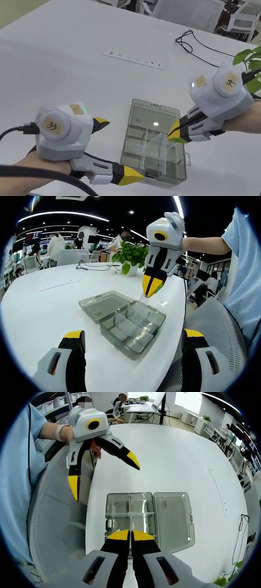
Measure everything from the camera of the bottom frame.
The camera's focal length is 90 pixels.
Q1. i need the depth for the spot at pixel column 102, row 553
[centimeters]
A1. The camera is 5.3 cm from the spot at pixel column 102, row 553.

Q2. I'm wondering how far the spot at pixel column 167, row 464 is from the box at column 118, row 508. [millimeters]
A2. 254 mm

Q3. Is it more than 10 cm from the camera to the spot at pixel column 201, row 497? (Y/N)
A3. Y

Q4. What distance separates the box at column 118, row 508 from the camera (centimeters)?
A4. It's roughly 24.3 cm from the lens.

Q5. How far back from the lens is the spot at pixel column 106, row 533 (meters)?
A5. It's 0.172 m away.

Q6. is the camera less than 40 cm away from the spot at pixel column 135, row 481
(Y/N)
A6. Y

